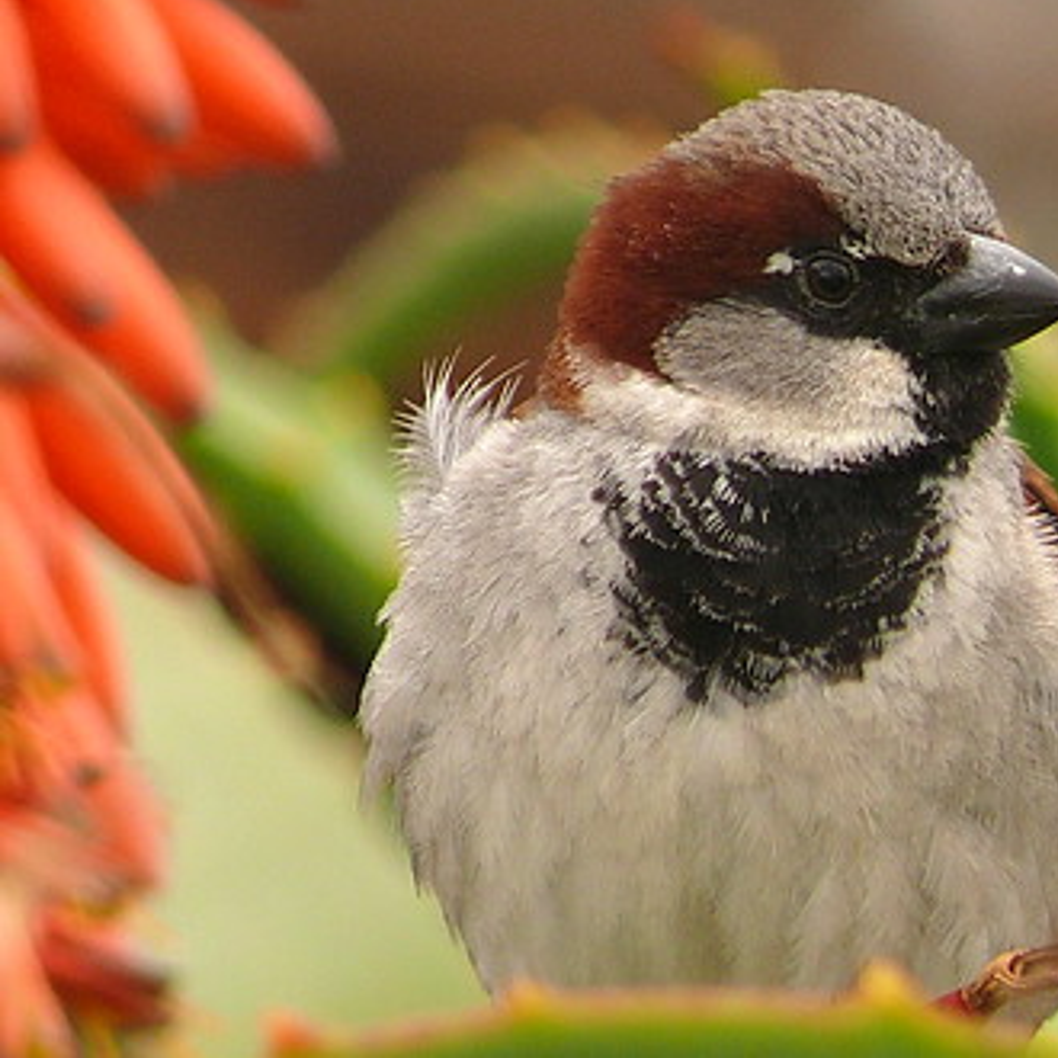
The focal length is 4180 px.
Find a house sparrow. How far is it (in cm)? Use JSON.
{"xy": [761, 594], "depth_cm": 28.4}
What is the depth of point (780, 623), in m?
0.282
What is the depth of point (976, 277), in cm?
29.0
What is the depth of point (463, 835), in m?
0.294
